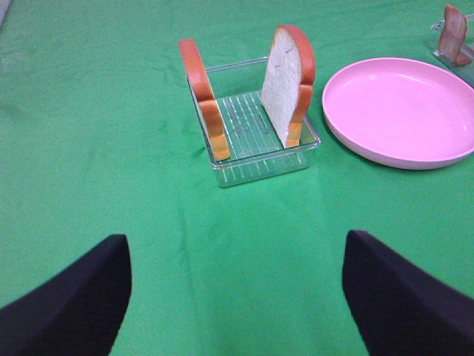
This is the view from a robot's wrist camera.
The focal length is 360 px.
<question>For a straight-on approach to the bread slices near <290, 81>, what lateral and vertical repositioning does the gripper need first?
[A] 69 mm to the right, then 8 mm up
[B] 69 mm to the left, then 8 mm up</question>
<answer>[A] 69 mm to the right, then 8 mm up</answer>
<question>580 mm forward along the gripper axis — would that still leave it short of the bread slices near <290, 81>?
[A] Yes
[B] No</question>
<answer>[B] No</answer>
